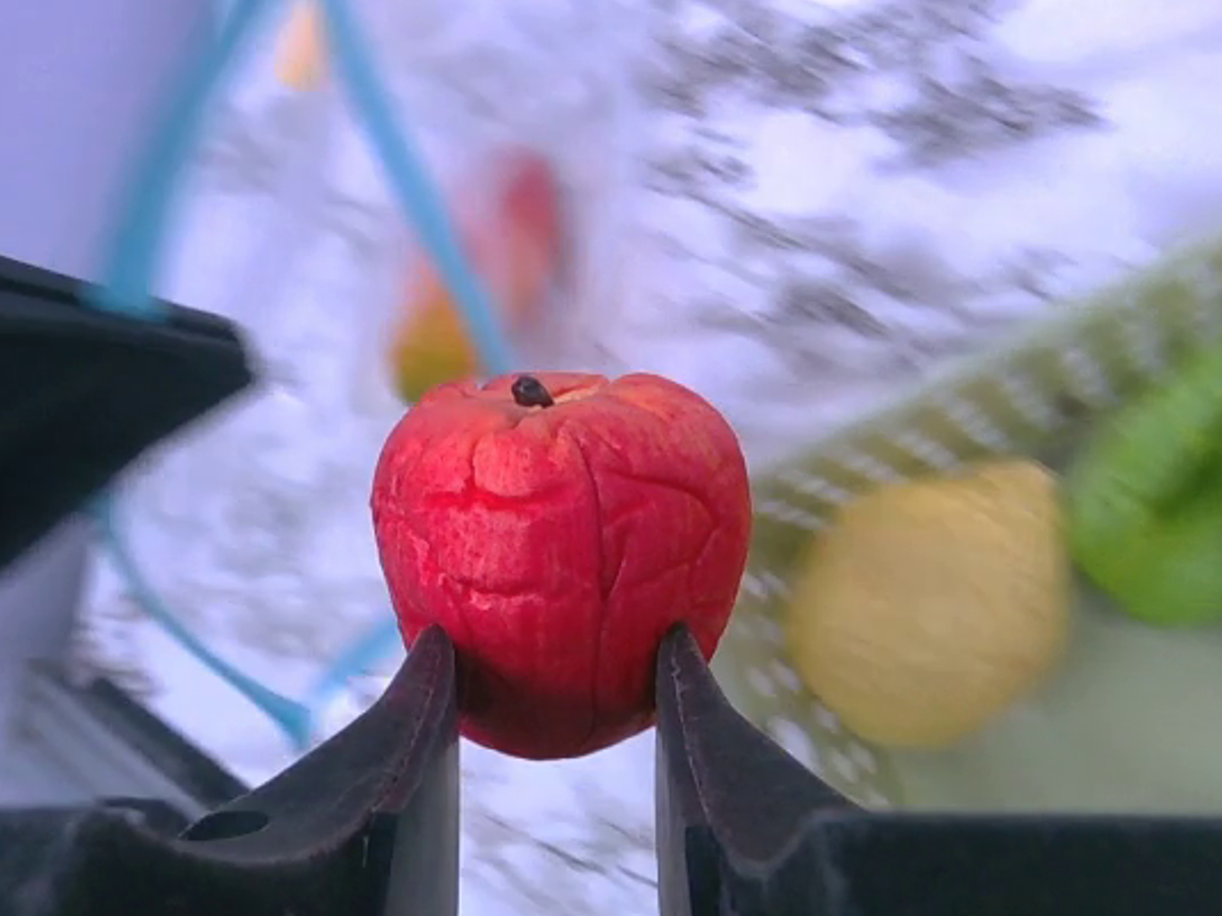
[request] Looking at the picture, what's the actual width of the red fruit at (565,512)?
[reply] 5.8 centimetres
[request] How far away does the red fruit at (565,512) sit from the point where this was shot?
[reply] 12.6 centimetres
